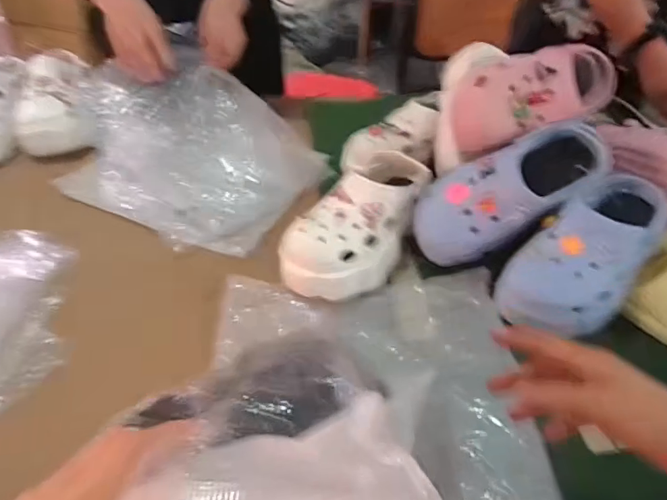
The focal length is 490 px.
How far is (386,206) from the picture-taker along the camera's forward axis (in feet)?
2.082

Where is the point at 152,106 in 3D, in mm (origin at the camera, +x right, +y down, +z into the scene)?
(-295, -235, 807)

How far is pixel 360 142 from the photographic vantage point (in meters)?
0.779

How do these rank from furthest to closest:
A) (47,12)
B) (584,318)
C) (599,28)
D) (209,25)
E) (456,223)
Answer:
(47,12), (599,28), (209,25), (456,223), (584,318)

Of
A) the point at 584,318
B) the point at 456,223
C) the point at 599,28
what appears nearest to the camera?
the point at 584,318

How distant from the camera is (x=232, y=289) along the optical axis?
629 mm

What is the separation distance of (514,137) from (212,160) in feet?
1.603

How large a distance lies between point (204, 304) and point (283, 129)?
394 millimetres

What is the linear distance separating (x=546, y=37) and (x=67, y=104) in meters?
1.025

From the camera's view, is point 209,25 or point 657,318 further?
point 209,25

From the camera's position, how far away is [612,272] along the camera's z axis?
0.545 metres

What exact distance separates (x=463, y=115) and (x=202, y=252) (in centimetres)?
38.5

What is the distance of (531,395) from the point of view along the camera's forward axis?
0.328 metres

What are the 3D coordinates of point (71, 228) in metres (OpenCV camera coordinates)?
(-0.474, -0.041, 0.914)

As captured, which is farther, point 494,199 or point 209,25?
point 209,25

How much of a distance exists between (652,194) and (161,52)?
0.754 metres

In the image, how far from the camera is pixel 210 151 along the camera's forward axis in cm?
84.0

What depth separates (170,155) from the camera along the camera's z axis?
822 millimetres

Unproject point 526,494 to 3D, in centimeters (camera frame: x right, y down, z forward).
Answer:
(17.2, 21.7, 44.0)

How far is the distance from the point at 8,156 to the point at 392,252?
2.176 feet

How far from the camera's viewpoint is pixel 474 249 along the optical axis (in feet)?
1.984

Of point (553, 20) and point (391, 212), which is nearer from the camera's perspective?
point (391, 212)

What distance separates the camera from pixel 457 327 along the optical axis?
0.582 meters
